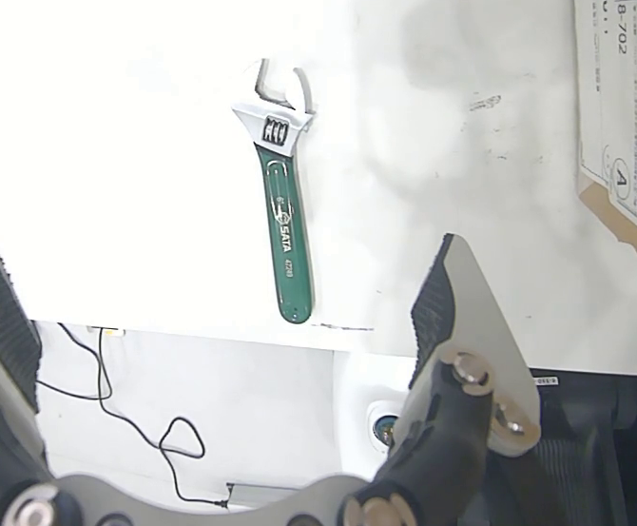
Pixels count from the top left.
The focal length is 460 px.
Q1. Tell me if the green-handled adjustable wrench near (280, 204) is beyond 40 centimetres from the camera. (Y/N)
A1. N

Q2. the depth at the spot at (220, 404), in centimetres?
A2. Estimated at 119.1 centimetres.

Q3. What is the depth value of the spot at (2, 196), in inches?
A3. Close to 11.1 inches.

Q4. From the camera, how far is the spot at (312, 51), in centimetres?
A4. The spot at (312, 51) sits about 21.9 centimetres away.

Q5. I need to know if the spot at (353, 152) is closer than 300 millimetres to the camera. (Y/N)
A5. Y

